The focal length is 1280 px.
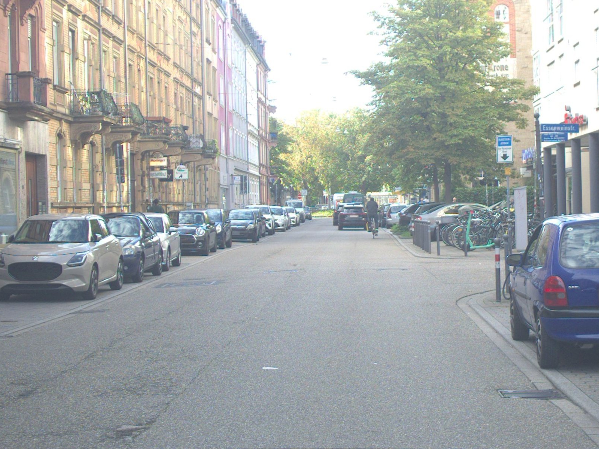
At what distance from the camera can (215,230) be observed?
4017 centimetres

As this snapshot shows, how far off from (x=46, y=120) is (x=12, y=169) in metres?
1.78

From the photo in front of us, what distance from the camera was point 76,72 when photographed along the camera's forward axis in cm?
4157

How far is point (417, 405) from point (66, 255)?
1291 cm

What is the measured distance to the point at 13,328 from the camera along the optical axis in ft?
56.3

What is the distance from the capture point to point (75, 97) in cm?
4115

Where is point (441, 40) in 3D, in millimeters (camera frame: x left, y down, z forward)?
(-6568, -8462, 59141)

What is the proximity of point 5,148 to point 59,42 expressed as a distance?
289 inches

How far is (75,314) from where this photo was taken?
19406 millimetres

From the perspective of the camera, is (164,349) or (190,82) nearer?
(164,349)

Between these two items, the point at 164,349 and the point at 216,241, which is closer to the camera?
the point at 164,349

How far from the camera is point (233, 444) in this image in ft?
26.7

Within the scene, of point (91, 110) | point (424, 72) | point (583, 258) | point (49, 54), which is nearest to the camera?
point (583, 258)

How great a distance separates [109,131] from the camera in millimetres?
43471

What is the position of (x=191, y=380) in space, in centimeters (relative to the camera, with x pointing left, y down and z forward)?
(93, 134, 1111)

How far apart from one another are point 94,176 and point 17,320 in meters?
26.0

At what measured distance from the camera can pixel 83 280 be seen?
21.8m

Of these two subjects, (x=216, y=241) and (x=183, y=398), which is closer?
(x=183, y=398)

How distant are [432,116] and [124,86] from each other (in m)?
15.0

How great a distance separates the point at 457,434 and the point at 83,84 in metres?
35.1

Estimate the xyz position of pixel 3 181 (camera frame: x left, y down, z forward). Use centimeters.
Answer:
(755, -110, 3280)

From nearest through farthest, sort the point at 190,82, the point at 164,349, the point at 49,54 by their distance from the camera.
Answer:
the point at 164,349, the point at 49,54, the point at 190,82

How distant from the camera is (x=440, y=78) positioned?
62752 millimetres
